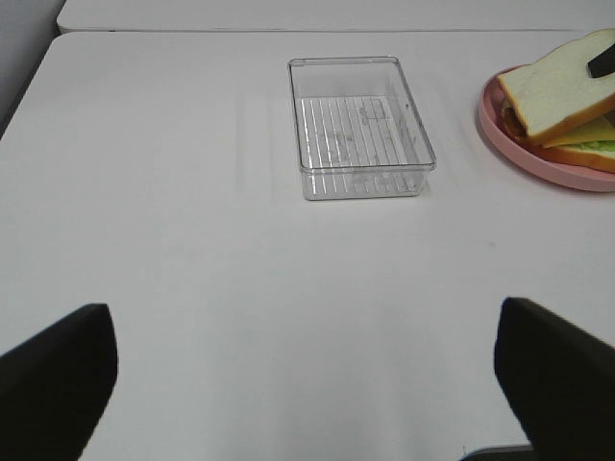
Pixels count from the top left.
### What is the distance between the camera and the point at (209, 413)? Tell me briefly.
Its depth is about 13.5 inches.

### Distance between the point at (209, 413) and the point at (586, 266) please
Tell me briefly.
Best guess: 13.9 inches.

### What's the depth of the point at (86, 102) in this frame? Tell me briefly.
22.5 inches.

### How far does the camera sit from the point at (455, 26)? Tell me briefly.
Somewhere near 28.1 inches.

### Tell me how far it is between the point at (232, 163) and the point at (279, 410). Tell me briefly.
About 10.4 inches.

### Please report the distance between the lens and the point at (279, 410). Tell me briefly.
The camera is 13.6 inches from the point at (279, 410).

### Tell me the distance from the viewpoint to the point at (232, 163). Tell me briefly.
Approximately 20.2 inches.

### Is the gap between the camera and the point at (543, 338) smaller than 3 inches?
no

